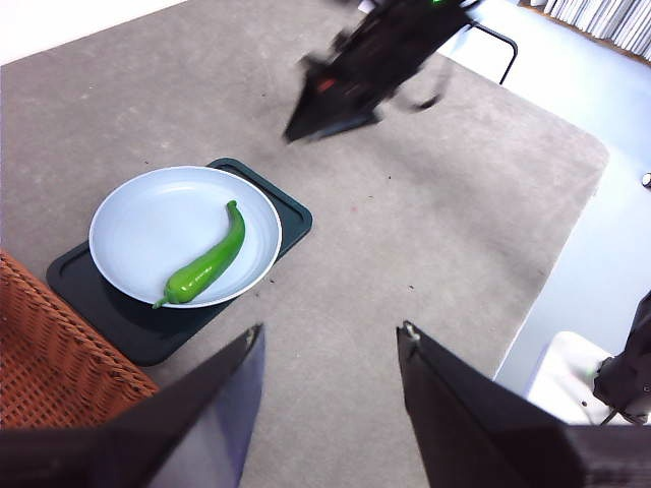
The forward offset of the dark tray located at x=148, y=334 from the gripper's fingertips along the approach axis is 28.2 centimeters.
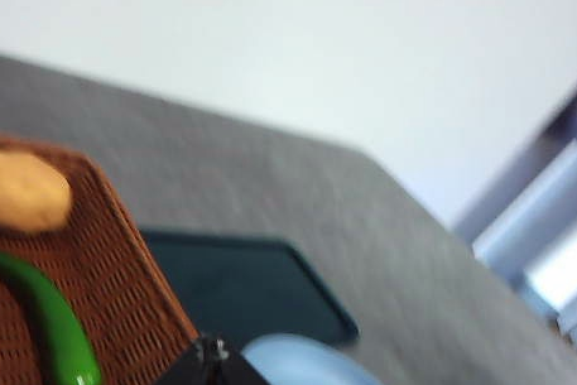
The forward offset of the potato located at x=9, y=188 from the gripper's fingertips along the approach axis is 31.1 centimeters.
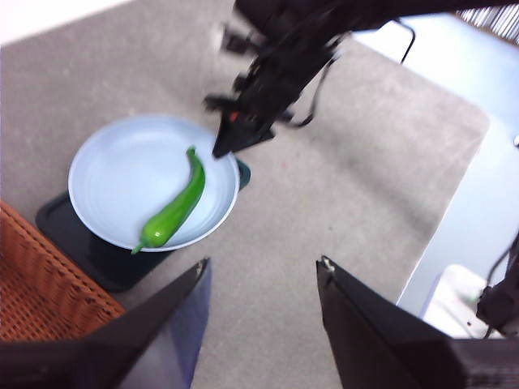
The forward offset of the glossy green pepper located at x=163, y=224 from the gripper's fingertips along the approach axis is 27.9 centimeters.
